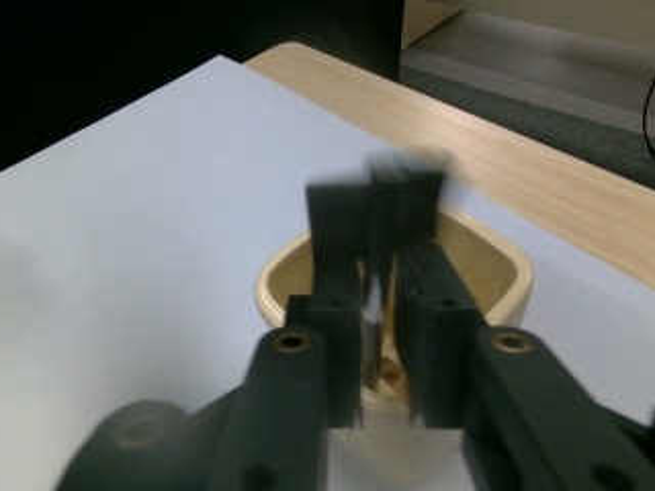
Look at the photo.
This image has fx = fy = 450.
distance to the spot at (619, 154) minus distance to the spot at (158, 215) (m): 0.871
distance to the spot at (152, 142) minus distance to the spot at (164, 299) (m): 0.132
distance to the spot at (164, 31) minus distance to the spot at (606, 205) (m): 0.541
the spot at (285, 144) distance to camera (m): 0.406
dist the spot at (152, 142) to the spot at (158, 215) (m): 0.113
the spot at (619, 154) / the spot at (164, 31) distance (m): 1.220
